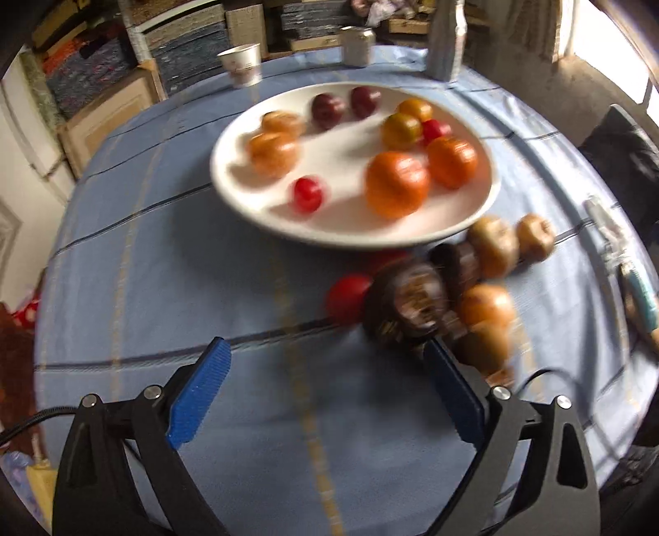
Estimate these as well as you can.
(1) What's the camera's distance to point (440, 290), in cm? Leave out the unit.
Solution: 11.9
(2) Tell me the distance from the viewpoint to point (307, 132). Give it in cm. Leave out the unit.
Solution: 24.2
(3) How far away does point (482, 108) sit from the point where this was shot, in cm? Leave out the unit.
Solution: 28.6
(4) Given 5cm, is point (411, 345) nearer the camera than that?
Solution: no
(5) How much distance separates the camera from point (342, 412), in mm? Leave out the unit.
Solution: 130
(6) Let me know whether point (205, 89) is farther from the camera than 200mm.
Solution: yes
